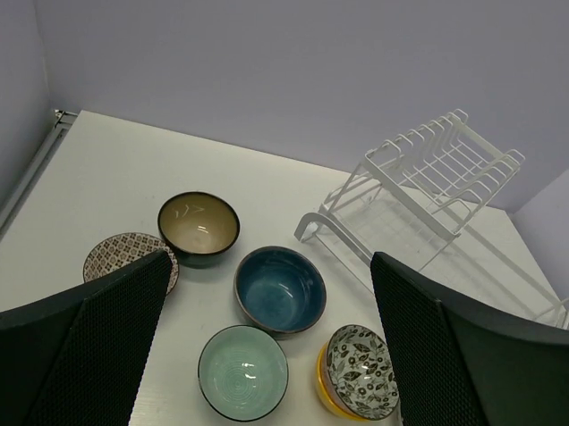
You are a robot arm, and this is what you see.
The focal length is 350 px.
depth from camera for the spot at (405, 169)
I need it in centimeters. Roughly is fine.
88 centimeters.

Estimate how far the spot at (297, 269) lies from the spot at (407, 121) in the physical scene. I need it in centimeters. Roughly is fine.
43 centimeters.

Does the camera see the spot at (534, 71) at a greater distance than the spot at (12, 412)? Answer yes or no.
Yes.

Find the depth of the spot at (407, 121). I need it in centimeters. Roughly is fine.
76 centimeters.

How far off is the spot at (464, 355) from whoever took this picture in centimeters? Roughly is fine.
7 centimeters.

